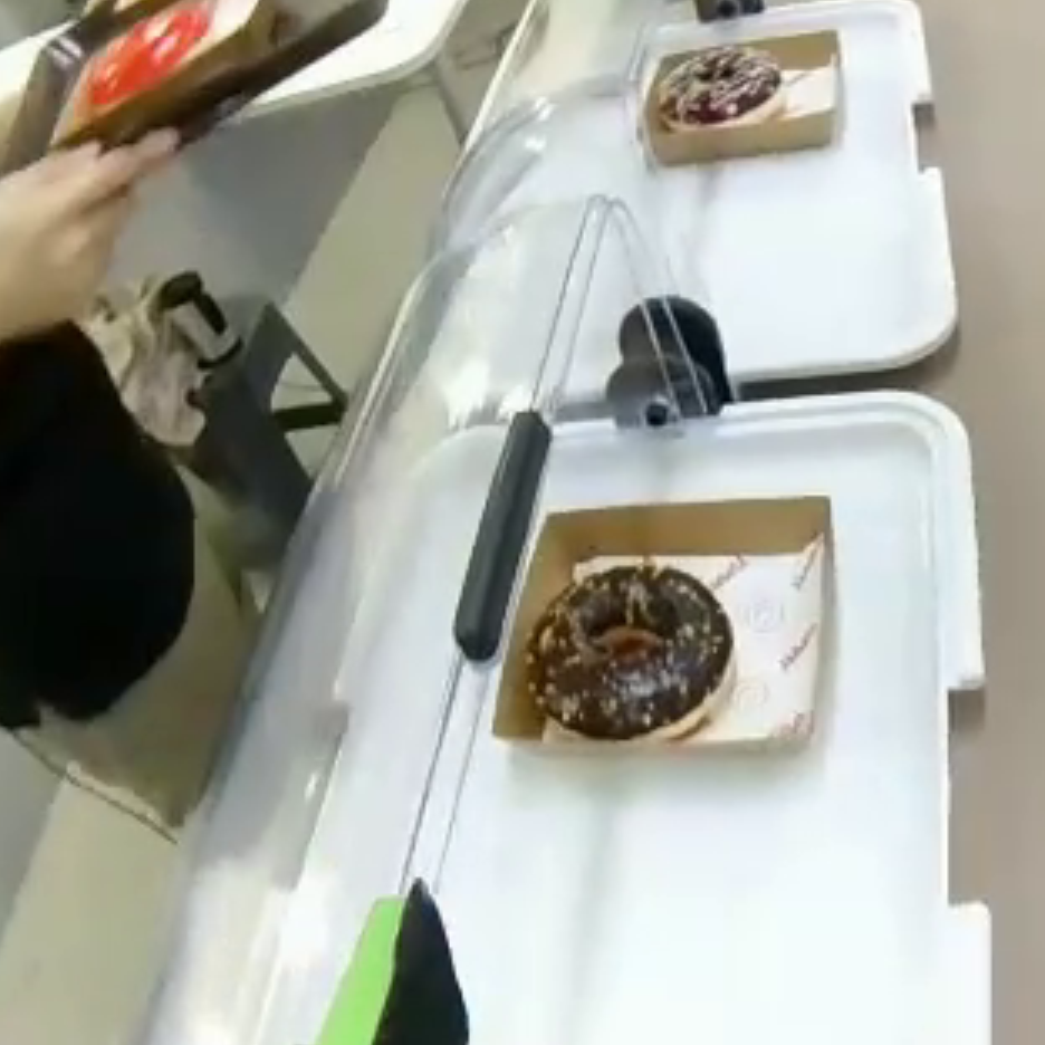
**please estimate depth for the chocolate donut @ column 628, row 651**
It's about 53.8 centimeters away.

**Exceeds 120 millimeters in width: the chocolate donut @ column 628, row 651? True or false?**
false

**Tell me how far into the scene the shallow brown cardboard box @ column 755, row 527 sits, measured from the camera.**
Depth: 58.0 centimeters.

